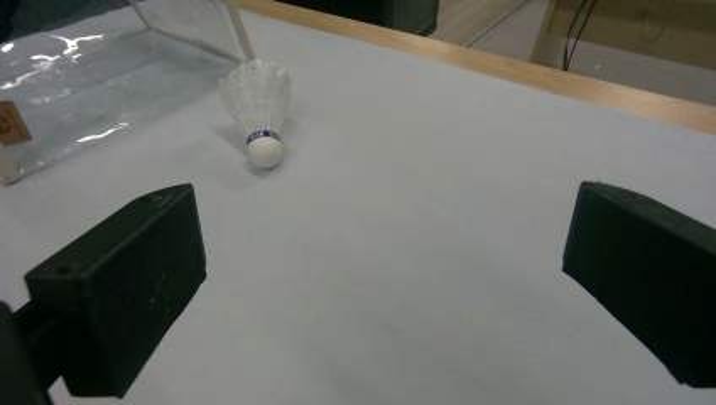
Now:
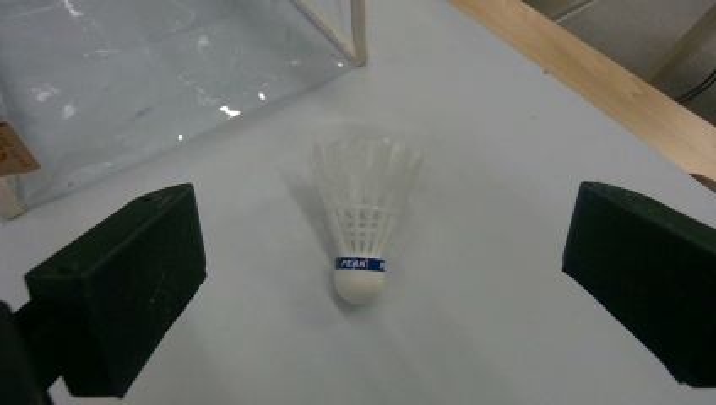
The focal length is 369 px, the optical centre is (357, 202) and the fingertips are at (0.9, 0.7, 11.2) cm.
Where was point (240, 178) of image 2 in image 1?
[178, 133]
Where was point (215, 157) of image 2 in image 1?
[158, 127]
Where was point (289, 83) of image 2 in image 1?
[202, 84]
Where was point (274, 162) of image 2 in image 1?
[200, 121]
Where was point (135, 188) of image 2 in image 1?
[104, 154]
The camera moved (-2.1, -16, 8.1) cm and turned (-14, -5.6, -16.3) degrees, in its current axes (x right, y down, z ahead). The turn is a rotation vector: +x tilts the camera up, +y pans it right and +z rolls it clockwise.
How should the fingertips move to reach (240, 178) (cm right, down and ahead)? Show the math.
In image 1: (178, 133)
Lens distortion: small
With the camera's turn undone = (178, 133) rotated by (14, 5.6, 16.3) degrees = (246, -8)
Shift in y = -8 − 178 = -186 px
Pixels from centre = -8 − 202 = -210 px
Depth = (focal length × move down − pixels from centre × move ahead) ÷ shift = (369 × (-16) − (-210) × 8.1) ÷ (-186) = (-5904 − (-1701)) ÷ (-186) = -4203 ÷ (-186) = 22.6 cm
Right of the camera = (x − centre x) × depth ÷ focal length = (240 − 357) × 22.6 ÷ 369 = -7.2 cm
Down from the camera = (y − centre y) × depth ÷ focal length = (178 − 202) × 22.6 ÷ 369 = -1.5 cm
From the fingertips = (right, down, depth) − fingertips = (-7.2, -1.5, 22.6) − (0.9, 0.7, 11.2) = (-8.1, -2.2, 11.4) cm
Between the fingers? no
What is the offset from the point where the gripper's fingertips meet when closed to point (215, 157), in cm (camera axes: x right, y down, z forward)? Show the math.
In image 1: (158, 127)
Lens distortion: small
With the camera's turn undone = (158, 127) rotated by (14, 5.6, 16.3) degrees = (228, -20)
Shift in y = -20 − 157 = -177 px
Pixels from centre = -20 − 202 = -222 px
Depth = (focal length × move down − pixels from centre × move ahead) ÷ shift = (369 × (-16) − (-222) × 8.1) ÷ (-177) = (-5904 − (-1798.2)) ÷ (-177) = -4105.8 ÷ (-177) = 23.2 cm
Right of the camera = (x − centre x) × depth ÷ focal length = (215 − 357) × 23.2 ÷ 369 = -8.9 cm
Down from the camera = (y − centre y) × depth ÷ focal length = (157 − 202) × 23.2 ÷ 369 = -2.8 cm
From the fingertips = (right, down, depth) − fingertips = (-8.9, -2.8, 23.2) − (0.9, 0.7, 11.2) = (-9.8, -3.5, 12.0) cm
Between the fingers? no
